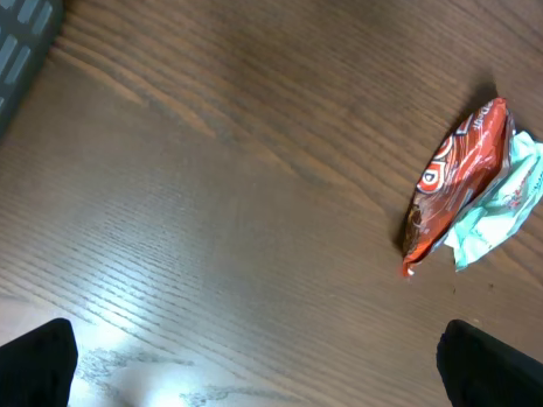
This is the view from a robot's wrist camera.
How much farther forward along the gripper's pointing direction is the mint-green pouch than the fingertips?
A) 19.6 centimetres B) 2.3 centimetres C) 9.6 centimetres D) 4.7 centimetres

A

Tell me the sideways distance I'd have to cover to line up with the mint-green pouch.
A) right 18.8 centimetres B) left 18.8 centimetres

A

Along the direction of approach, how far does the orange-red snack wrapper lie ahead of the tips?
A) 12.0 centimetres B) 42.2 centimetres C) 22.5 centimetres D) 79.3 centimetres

C

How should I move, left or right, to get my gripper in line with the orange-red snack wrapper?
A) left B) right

B

